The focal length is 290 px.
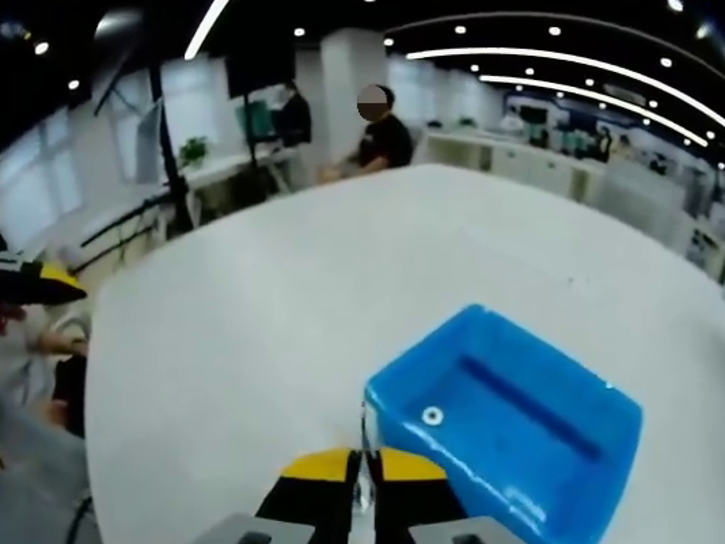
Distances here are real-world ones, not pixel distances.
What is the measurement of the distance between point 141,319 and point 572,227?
82.3 centimetres

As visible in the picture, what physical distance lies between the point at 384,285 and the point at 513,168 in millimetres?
2416

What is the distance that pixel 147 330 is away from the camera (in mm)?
301

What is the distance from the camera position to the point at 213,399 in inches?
8.37

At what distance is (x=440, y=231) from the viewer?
1.590ft

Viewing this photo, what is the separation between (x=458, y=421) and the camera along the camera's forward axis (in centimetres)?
18.5

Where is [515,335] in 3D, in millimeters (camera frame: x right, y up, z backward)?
(115, -45, -191)

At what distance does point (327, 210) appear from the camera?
1.977 feet

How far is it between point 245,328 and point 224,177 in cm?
190.2

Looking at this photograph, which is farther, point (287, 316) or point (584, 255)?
point (584, 255)

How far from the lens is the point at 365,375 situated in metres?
0.234

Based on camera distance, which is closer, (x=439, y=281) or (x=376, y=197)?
(x=439, y=281)

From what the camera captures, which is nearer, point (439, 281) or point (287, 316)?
point (287, 316)

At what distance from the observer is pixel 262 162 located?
6.279ft

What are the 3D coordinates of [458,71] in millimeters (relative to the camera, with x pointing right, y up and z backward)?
(1855, 4057, -4475)

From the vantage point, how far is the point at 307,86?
3.629 m

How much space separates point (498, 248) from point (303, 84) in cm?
440.5

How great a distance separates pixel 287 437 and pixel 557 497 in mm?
206

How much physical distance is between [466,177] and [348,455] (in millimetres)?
918

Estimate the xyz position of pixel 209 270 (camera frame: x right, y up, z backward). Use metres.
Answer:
(-0.248, 0.008, -0.423)

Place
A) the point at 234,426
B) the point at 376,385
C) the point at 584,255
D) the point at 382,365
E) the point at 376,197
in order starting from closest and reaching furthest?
the point at 376,385, the point at 234,426, the point at 382,365, the point at 584,255, the point at 376,197

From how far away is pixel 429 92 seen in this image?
4.549m

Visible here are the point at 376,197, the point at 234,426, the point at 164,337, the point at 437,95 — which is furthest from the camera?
the point at 437,95
